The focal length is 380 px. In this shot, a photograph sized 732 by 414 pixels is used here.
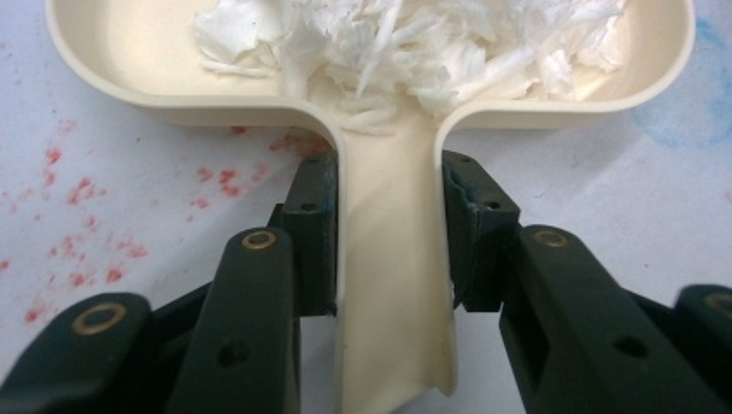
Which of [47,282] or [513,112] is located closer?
[513,112]

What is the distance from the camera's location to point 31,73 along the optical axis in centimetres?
11.5

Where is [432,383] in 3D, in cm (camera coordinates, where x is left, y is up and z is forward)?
(-1.6, -4.1, 8.8)

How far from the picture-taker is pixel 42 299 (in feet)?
0.353

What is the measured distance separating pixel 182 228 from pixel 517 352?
0.317 ft

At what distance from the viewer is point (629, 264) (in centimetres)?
12.2

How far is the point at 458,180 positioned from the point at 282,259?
0.042m

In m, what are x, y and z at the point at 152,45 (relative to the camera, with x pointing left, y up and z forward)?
(0.057, 0.043, 0.100)

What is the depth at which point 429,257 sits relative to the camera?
3.56 inches

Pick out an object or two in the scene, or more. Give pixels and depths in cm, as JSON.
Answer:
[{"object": "cream dustpan", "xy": [121, 59], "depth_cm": 9.7}]

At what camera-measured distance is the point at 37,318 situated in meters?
0.107

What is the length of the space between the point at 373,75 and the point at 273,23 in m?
0.031

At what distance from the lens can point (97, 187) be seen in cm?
11.3

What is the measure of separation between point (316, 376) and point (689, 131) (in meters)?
0.150

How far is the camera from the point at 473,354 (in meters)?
0.114

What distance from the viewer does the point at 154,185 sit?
114 mm

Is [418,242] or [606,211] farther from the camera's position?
[606,211]
